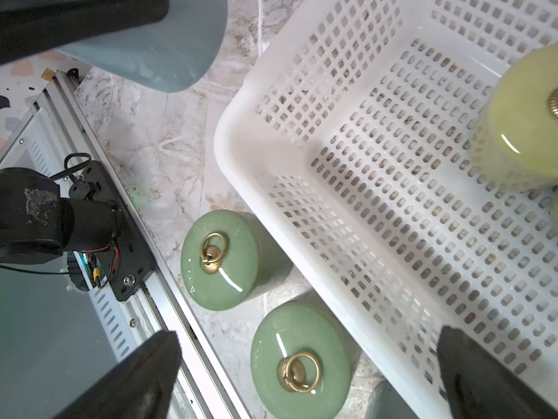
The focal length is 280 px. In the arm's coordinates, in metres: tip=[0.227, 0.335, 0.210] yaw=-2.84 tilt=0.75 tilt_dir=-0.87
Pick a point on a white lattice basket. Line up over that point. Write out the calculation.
White lattice basket: at (418, 250)
Where the gripper would land: (359, 301)
Offset right in the picture ~ 0.040 m
Offset up in the picture ~ 0.031 m
Picture right, in the arm's axes = (cos(yaw), sin(yaw)) = (cos(-2.84), sin(-2.84)) = (-0.955, -0.297)
Picture up, in the arm's axes = (-sin(yaw), cos(yaw)) = (0.297, -0.955)
Move = offset right * picture right + offset up * picture up = 0.040 * (-0.955, -0.297) + 0.031 * (0.297, -0.955) = (-0.029, -0.041) m
New position = tip + move = (0.227, 0.335) + (-0.029, -0.041) = (0.198, 0.294) m
Length of the move = sqrt((-0.029)**2 + (-0.041)**2) = 0.050 m
Already lined up (within 0.02 m)? 0.050 >= 0.02, so no
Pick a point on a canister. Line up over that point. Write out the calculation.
Canister: at (235, 262)
Where the gripper would land: (359, 301)
Offset right in the picture ~ -0.100 m
Offset up in the picture ~ 0.021 m
Picture right, in the arm's axes = (cos(yaw), sin(yaw)) = (cos(-2.84), sin(-2.84)) = (-0.955, -0.297)
Picture up, in the arm's axes = (-sin(yaw), cos(yaw)) = (0.297, -0.955)
Move = offset right * picture right + offset up * picture up = -0.100 * (-0.955, -0.297) + 0.021 * (0.297, -0.955) = (0.102, 0.010) m
New position = tip + move = (0.227, 0.335) + (0.102, 0.010) = (0.329, 0.345) m
Length of the move = sqrt(0.102**2 + 0.010**2) = 0.102 m
Already lined up (within 0.02 m)? 0.102 >= 0.02, so no
